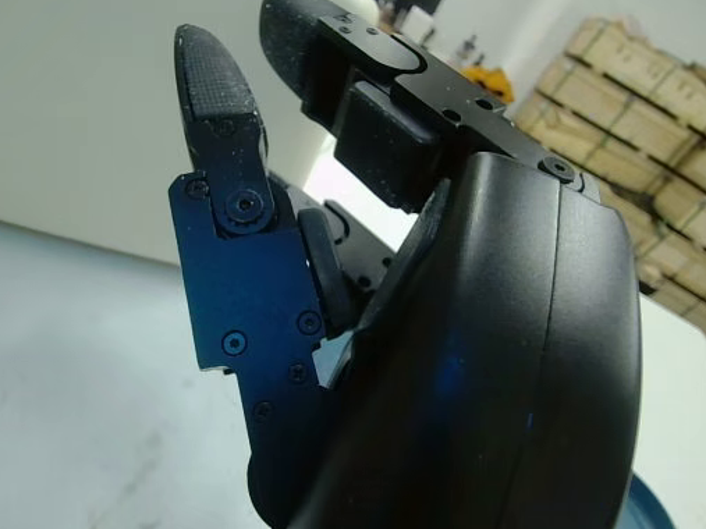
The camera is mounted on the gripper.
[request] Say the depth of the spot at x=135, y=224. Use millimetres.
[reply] 281mm
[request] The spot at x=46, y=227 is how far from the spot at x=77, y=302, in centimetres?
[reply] 6.1cm
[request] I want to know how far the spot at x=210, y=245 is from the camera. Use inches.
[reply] 2.9in
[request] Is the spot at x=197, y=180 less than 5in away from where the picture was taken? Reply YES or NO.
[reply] YES
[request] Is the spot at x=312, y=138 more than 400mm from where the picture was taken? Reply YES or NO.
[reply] NO
